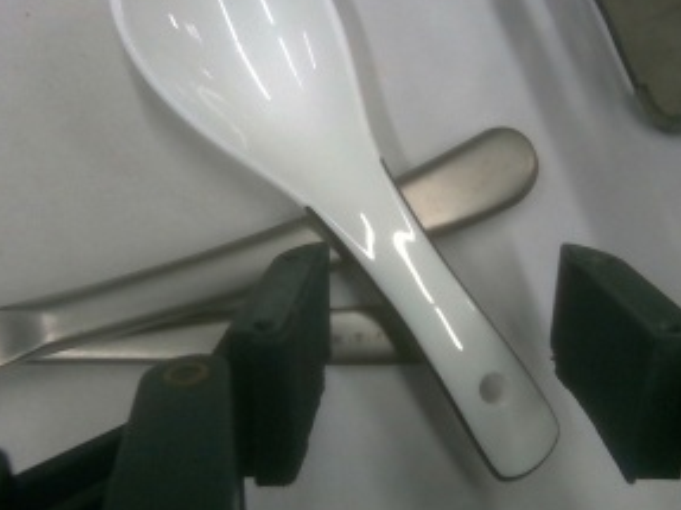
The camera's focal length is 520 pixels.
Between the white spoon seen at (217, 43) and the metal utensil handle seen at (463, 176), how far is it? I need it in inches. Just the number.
2.3

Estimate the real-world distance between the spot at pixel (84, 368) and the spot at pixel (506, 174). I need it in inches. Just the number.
4.0

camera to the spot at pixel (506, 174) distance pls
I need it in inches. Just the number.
4.4

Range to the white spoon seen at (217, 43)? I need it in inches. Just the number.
4.3

